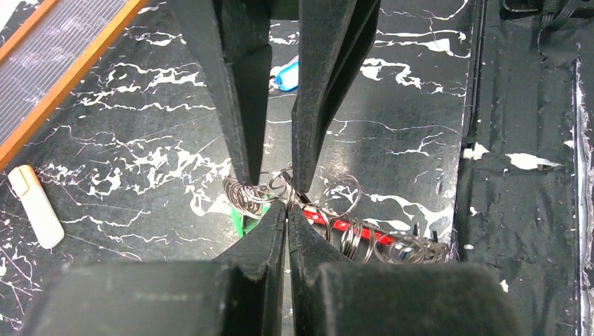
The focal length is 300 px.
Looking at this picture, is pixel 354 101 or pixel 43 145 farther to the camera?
pixel 43 145

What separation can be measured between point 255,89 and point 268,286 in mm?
83

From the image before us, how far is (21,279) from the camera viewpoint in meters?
0.303

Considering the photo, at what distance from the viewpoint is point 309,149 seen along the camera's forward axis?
0.363 feet

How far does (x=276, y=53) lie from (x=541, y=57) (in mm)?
229

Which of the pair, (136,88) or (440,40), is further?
(136,88)

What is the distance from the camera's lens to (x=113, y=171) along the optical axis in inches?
12.55

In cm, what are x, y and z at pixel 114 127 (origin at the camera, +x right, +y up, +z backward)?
(-20.2, 5.0, -34.3)

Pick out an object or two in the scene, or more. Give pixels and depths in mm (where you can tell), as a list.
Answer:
- blue-and-white tag [287, 73]: 290 mm
- keyring [350, 229]

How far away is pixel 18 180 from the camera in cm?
33.0

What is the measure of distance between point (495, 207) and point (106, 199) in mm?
347

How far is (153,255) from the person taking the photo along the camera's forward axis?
0.886ft

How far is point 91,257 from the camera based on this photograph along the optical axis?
28.9cm

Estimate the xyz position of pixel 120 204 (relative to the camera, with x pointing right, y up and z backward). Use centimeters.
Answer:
(-17.2, -3.3, -30.1)

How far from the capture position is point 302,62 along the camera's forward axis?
93mm

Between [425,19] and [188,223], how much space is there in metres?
0.286

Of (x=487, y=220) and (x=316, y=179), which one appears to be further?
(x=316, y=179)

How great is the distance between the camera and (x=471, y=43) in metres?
0.256
